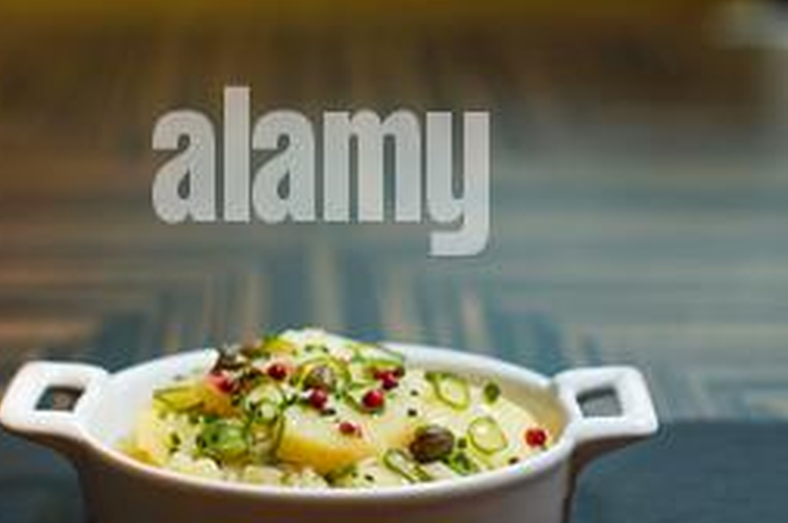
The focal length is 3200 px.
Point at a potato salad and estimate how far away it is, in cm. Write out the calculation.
Pixel: (331, 418)
Endpoints: (141, 415), (549, 434)
Span in pixels = √((549 - 141)² + (434 - 415)²) = 408 px
Physical span ≈ 10.9 cm
Distance = focal length × physical span / span in pixels = 3200 × 10.9 / 408 = 85.5 cm
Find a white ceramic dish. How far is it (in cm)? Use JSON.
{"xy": [328, 515], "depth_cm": 81.3}
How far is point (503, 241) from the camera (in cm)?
122.9
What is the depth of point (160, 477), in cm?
82.7
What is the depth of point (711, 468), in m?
0.926
